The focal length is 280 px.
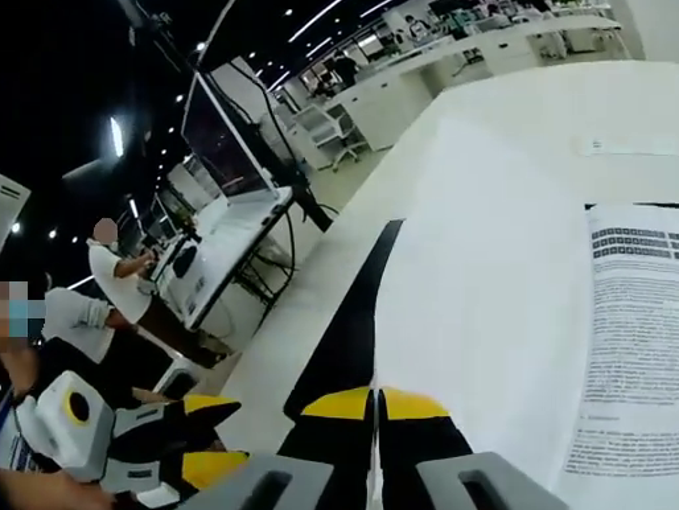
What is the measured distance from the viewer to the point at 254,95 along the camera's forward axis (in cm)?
374.0

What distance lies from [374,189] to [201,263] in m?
0.38

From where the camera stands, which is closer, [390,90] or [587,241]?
[587,241]

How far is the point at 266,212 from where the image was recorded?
411mm

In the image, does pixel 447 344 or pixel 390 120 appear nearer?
pixel 447 344

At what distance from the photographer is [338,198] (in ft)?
8.22

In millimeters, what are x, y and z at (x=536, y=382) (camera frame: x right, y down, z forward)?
(143, 94, 151)

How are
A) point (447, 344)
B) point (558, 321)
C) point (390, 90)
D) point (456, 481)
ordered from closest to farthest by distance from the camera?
point (456, 481), point (558, 321), point (447, 344), point (390, 90)

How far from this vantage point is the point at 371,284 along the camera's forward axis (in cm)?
36.2

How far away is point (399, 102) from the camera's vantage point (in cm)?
217.4

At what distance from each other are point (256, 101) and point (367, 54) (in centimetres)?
253.1

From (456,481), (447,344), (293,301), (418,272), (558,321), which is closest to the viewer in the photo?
(456,481)

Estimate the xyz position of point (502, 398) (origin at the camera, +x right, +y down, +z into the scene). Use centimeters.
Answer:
(12.0, 10.7, 16.2)

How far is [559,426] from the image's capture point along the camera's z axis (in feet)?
0.38

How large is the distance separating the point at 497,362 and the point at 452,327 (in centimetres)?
6.1

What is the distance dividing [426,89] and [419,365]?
2888mm

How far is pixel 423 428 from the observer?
0.07 m

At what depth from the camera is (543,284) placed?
0.20 m

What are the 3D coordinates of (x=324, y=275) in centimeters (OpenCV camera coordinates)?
(-2.5, 3.3, 44.9)

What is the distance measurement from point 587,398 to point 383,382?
184mm

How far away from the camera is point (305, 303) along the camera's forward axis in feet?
1.41

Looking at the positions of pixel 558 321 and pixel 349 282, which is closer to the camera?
pixel 558 321

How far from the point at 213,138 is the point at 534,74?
0.86 meters
